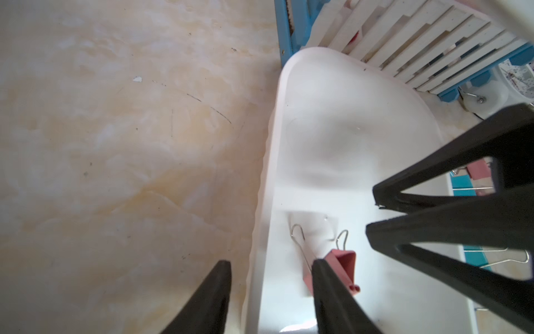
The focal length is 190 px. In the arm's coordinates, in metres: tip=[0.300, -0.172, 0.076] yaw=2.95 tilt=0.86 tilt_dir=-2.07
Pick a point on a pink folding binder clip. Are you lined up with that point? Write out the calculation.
Pink folding binder clip: at (340, 259)
Spot straight below the gripper: (267, 270)
Error right in the image ≈ 0.062 m
Error up in the image ≈ 0.000 m
Image right, in the arm's axes = (cos(yaw), sin(yaw)) = (cos(2.95), sin(2.95)) = (-0.982, 0.190)
Image up, in the arm's axes = (-sin(yaw), cos(yaw)) = (-0.190, -0.982)
Move = error right × image right + error up × image up = 0.062 × (-0.982, 0.190) + 0.000 × (-0.190, -0.982) = (-0.061, 0.012) m
Goal = tip + move = (0.300, -0.172) + (-0.061, 0.012) = (0.239, -0.160) m
Length of the move = √((-0.061)² + 0.012²) = 0.062 m
Lined up (within 0.02 m)? 0.062 ≥ 0.02, so no
